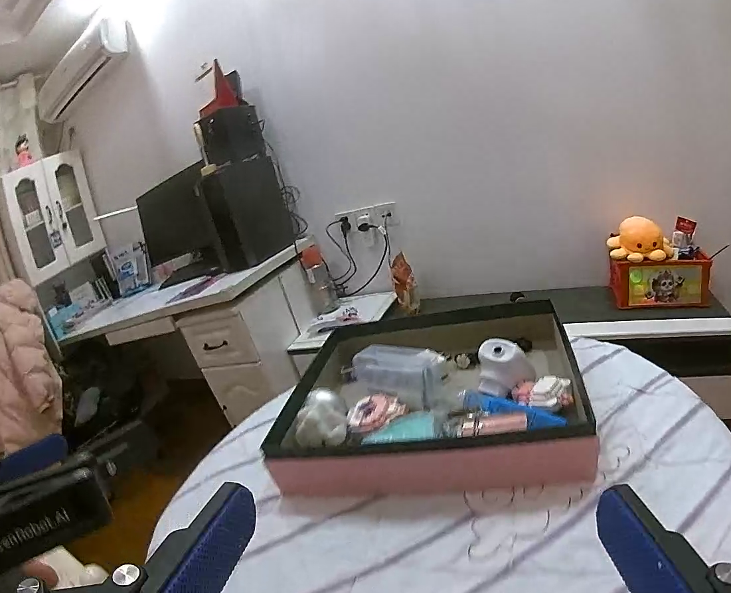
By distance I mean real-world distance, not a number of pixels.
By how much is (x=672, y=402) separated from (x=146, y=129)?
2.279 meters

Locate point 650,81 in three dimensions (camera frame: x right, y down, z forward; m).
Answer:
(0.877, -0.774, 0.976)

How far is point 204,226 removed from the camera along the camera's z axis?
1.607 metres

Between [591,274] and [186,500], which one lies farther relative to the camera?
[591,274]

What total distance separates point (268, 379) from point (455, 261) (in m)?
0.781

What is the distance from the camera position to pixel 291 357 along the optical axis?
142.9cm

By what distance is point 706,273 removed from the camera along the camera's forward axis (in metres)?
0.937

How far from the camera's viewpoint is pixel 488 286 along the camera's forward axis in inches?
57.80

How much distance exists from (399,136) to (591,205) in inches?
27.70

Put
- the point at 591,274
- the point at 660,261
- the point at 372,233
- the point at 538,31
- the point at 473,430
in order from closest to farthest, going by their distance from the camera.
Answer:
1. the point at 473,430
2. the point at 660,261
3. the point at 538,31
4. the point at 591,274
5. the point at 372,233

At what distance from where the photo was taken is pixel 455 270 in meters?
1.494

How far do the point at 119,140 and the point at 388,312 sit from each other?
5.901 feet

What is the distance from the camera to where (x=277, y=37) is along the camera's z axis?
137.2 cm

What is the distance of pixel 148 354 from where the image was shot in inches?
96.21

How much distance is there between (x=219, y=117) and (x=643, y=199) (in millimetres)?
1470

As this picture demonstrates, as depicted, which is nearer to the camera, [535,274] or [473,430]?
[473,430]

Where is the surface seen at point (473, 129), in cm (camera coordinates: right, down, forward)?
(34.2, -58.3, 128.0)

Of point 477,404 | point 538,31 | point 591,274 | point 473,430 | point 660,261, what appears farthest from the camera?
point 591,274

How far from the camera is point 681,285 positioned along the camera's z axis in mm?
989

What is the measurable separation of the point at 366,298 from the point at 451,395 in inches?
47.03

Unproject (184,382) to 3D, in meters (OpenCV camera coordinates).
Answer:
(-1.190, 0.506, 2.448)

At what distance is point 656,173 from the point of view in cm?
108.3

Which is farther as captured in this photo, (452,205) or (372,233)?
(372,233)
